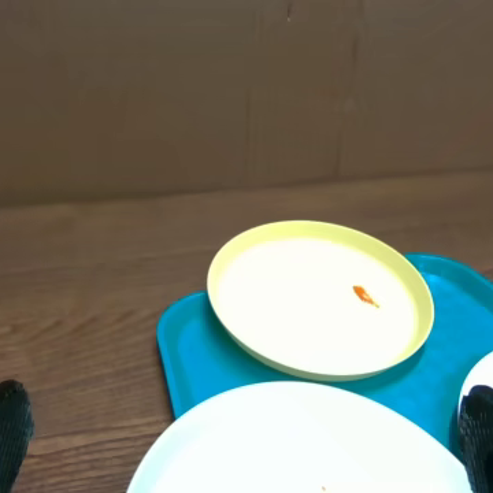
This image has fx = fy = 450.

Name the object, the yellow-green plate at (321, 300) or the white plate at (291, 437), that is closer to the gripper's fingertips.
The white plate.
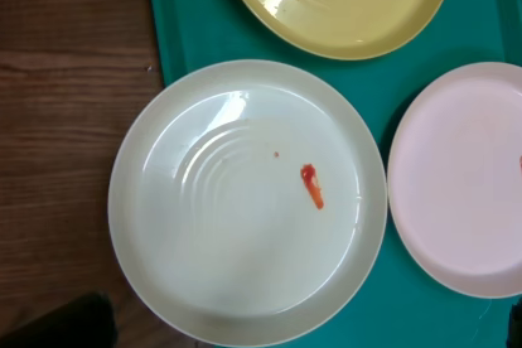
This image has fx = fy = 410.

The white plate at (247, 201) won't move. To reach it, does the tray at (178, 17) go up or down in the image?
Down.
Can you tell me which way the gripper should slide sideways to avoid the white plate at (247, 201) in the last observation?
Right.
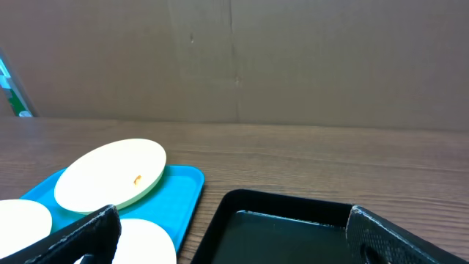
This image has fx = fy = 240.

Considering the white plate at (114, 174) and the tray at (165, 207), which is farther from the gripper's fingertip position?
The white plate.
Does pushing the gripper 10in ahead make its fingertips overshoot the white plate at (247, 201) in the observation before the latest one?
Yes.
